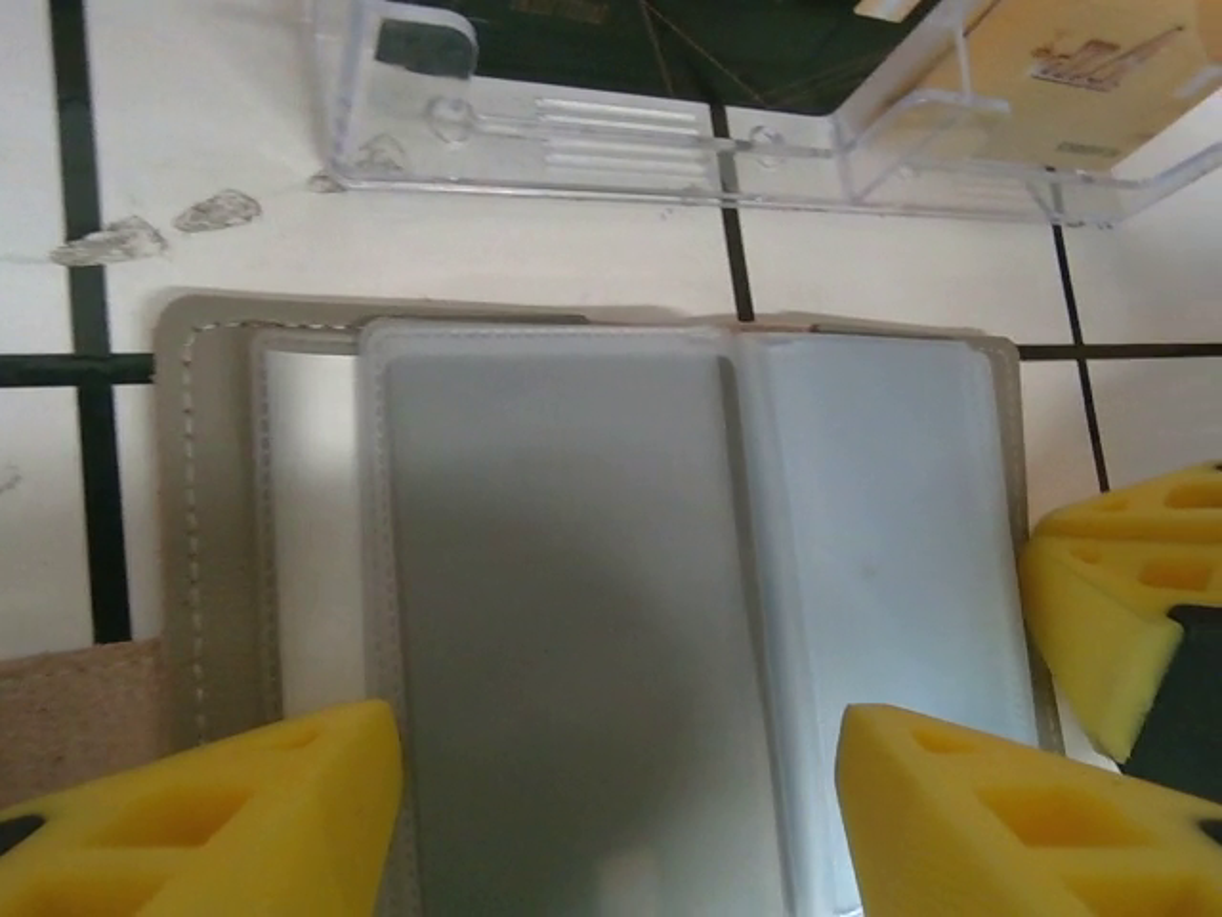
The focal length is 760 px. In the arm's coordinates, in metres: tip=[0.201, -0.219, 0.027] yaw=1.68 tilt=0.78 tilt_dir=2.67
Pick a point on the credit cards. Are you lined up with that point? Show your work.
Credit cards: pixel (556, 575)
Going straight down, the gripper lands at: (583, 725)
Offset right in the picture: about -0.005 m
Offset up in the picture: about 0.021 m
Picture right, in the arm's axes = (cos(yaw), sin(yaw)) = (cos(1.68), sin(1.68)) = (-0.109, 0.994)
Picture up, in the arm's axes = (-sin(yaw), cos(yaw)) = (-0.994, -0.109)
Move = offset right * picture right + offset up * picture up = -0.005 * (-0.109, 0.994) + 0.021 * (-0.994, -0.109) = (-0.020, -0.007) m
Target = tip + move = (0.201, -0.219) + (-0.020, -0.007) = (0.181, -0.226) m
Distance to move = sqrt((-0.020)^2 + (-0.007)^2) = 0.021 m
Lined up (within 0.02 m)? 0.021 >= 0.02, so no
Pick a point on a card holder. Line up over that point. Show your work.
Card holder: pixel (575, 633)
Going straight down, the gripper lands at: (583, 725)
Offset right in the picture: about -0.002 m
Offset up in the picture: about 0.012 m
Picture right, in the arm's axes = (cos(yaw), sin(yaw)) = (cos(1.68), sin(1.68)) = (-0.109, 0.994)
Picture up, in the arm's axes = (-sin(yaw), cos(yaw)) = (-0.994, -0.109)
Move = offset right * picture right + offset up * picture up = -0.002 * (-0.109, 0.994) + 0.012 * (-0.994, -0.109) = (-0.012, -0.003) m
Target = tip + move = (0.201, -0.219) + (-0.012, -0.003) = (0.189, -0.222) m
Distance to move = sqrt((-0.012)^2 + (-0.003)^2) = 0.012 m
Lined up to begin with (within 0.02 m)? 0.012 < 0.02, so yes
